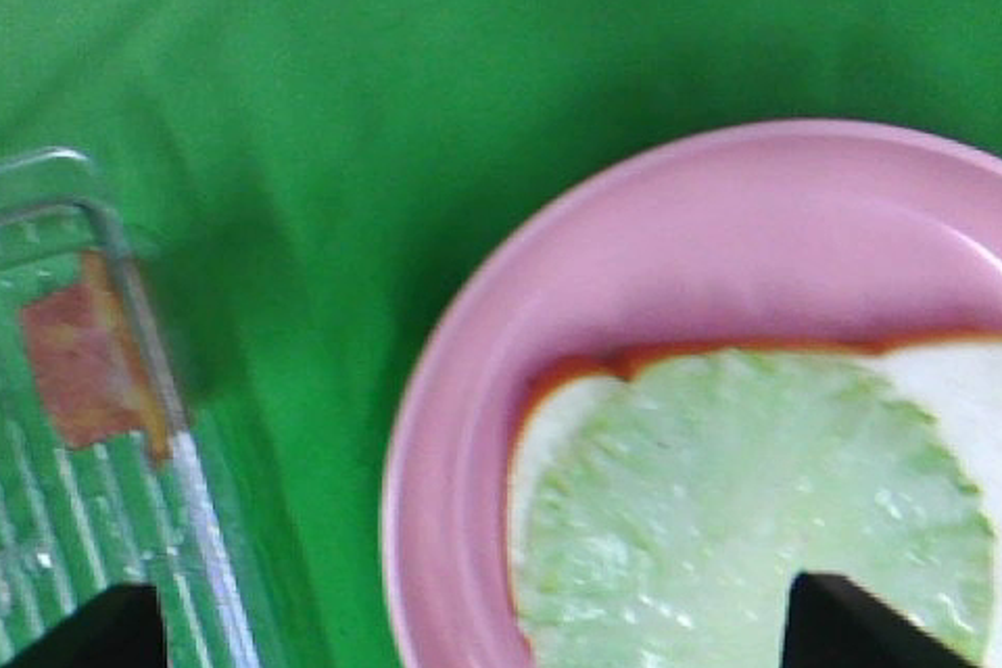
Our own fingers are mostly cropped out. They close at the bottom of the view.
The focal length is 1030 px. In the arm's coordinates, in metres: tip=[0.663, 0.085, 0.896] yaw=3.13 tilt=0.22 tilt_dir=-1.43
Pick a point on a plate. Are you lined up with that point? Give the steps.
Plate: pixel (796, 228)
Going straight down, the gripper lands at: (477, 417)
Offset right in the picture ≈ 0.080 m
Offset up in the picture ≈ 0.051 m
Picture right, in the arm's axes = (cos(yaw), sin(yaw)) = (cos(3.13), sin(3.13)) = (-1.000, 0.012)
Picture up, in the arm's axes = (-sin(yaw), cos(yaw)) = (-0.012, -1.000)
Move = offset right × picture right + offset up × picture up = 0.080 × (-1.000, 0.012) + 0.051 × (-0.012, -1.000) = (-0.081, -0.050) m
Target = tip + move = (0.663, 0.085) + (-0.081, -0.050) = (0.582, 0.035) m
Length of the move = √((-0.081)² + (-0.050)²) = 0.095 m
Lined up (within 0.02 m)? 0.095 ≥ 0.02, so no
